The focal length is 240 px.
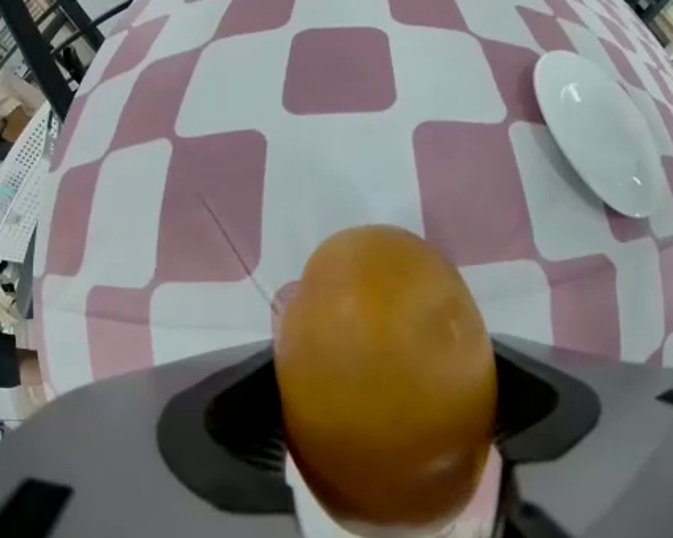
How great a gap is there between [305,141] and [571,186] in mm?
167

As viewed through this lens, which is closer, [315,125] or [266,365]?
[266,365]

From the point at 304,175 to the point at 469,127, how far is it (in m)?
0.10

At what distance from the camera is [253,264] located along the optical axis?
4.55 inches

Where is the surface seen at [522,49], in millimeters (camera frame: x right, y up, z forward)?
(145, 175, 103)

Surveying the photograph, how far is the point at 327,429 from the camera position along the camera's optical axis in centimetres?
7.6

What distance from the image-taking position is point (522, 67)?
103 millimetres

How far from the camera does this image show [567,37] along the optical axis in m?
0.10

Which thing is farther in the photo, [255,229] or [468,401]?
[255,229]

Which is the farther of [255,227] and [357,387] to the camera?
[255,227]

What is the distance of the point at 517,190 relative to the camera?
103mm

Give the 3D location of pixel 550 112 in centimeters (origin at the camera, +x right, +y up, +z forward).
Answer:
(13.6, 9.7, 9.2)

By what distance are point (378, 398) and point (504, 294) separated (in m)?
0.08

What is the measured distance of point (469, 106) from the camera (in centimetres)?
10.7

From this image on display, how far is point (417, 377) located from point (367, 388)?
0.02m

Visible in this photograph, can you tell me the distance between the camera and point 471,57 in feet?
0.35

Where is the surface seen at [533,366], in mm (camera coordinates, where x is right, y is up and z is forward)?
(65, -38, 65)

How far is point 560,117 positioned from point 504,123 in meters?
0.05

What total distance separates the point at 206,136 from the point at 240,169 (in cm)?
3.6

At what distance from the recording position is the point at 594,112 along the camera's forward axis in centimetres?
9.2

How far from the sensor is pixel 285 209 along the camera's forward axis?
11.5 centimetres
